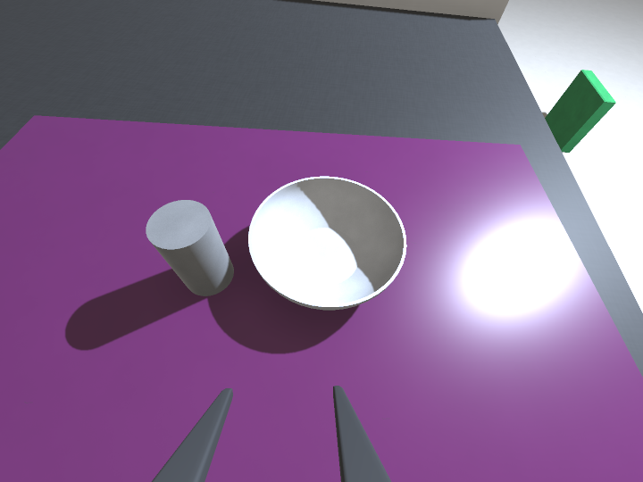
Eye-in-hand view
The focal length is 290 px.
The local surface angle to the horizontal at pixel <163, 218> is 0 deg.
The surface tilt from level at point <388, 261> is 50 deg.
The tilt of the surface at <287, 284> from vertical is 50 deg.
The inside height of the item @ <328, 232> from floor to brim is 4.0 centimeters.
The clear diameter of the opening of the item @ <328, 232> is 13.7 centimeters.
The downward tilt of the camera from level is 56 deg.
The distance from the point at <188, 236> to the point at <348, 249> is 15.5 centimeters.
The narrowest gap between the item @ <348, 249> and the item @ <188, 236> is 2.1 centimeters.
